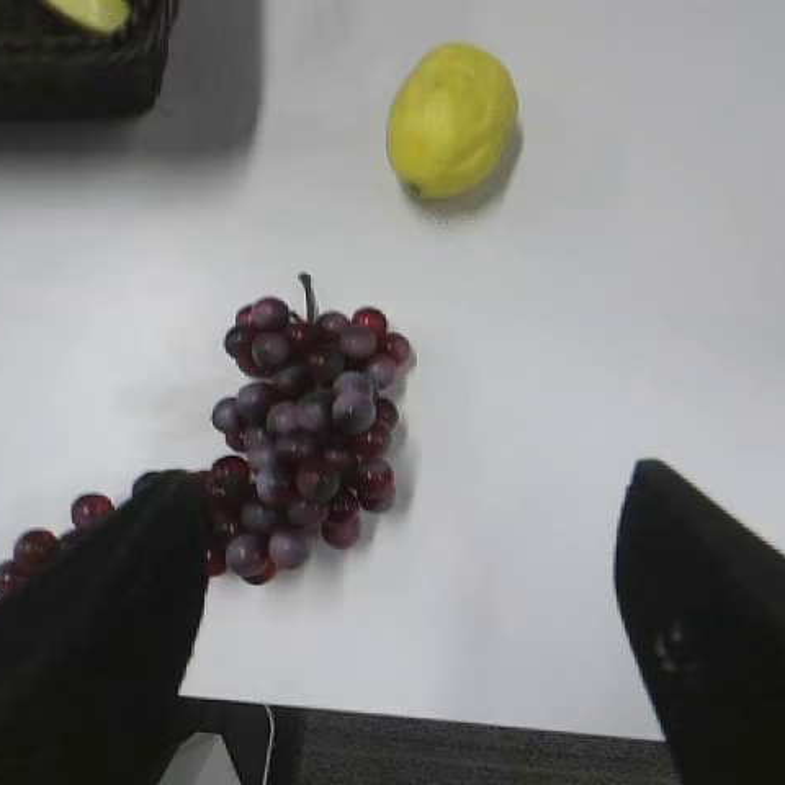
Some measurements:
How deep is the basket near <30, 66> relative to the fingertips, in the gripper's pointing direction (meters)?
About 0.263 m

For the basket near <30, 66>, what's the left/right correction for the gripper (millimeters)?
Left: 156 mm

